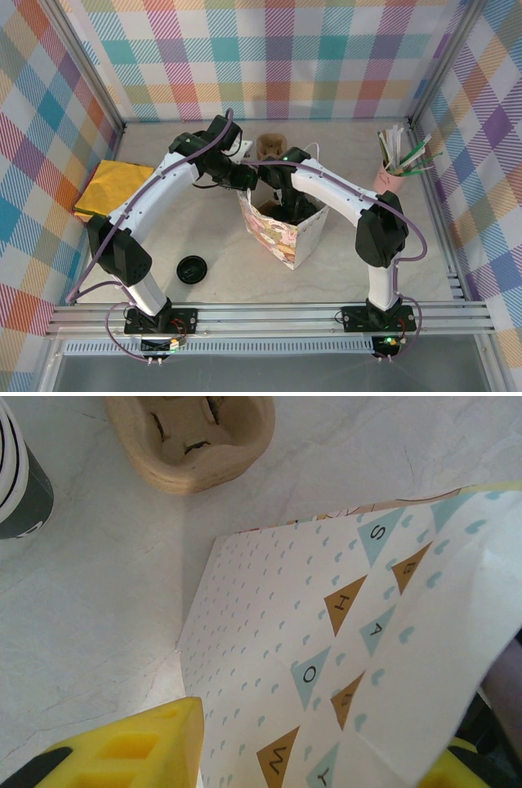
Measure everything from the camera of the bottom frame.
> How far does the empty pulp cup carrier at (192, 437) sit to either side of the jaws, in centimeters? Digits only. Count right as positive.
-5.0
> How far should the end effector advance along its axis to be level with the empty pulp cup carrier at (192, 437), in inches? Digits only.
8.1
